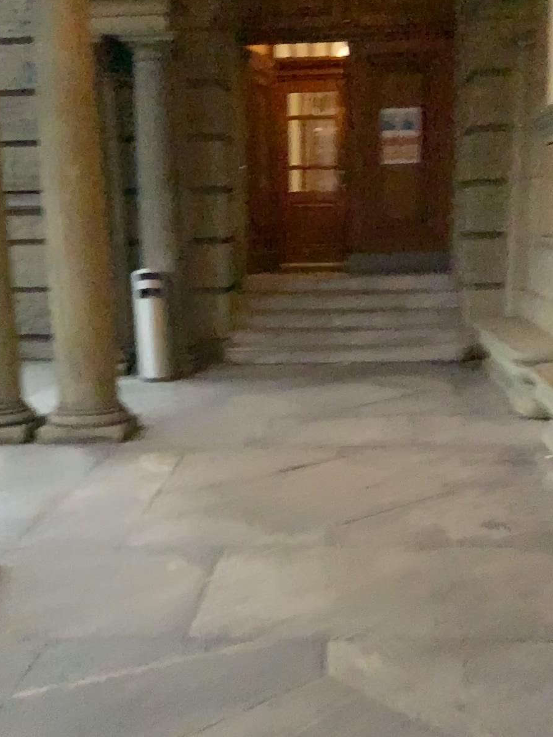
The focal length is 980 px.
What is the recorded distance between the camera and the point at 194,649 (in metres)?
3.33

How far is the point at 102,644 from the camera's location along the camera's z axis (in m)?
3.39

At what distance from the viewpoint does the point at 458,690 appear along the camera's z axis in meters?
2.98

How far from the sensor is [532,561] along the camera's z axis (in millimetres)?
4079

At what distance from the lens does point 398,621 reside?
3.51m

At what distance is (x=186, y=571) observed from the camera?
4.06m

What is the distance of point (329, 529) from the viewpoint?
14.9 ft
